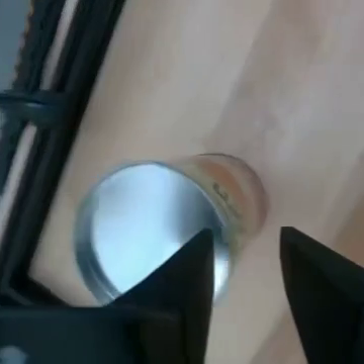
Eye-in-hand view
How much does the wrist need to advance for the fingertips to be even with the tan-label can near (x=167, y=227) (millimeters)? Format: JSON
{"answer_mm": 14}
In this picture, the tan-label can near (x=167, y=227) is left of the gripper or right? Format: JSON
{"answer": "left"}
